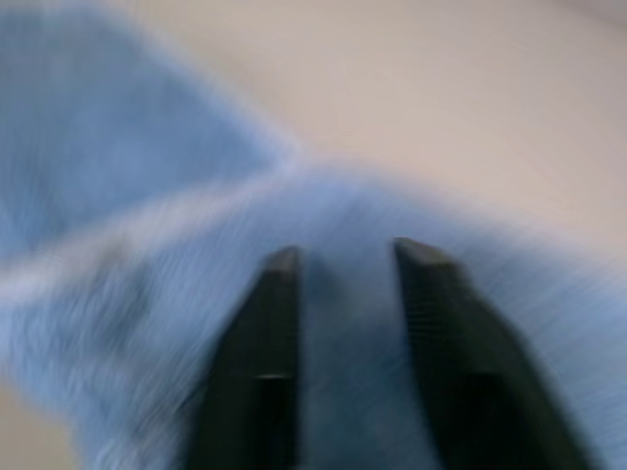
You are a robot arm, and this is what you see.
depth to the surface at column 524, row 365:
6.2 centimetres.
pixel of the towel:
column 119, row 128
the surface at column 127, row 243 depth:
10.9 centimetres.
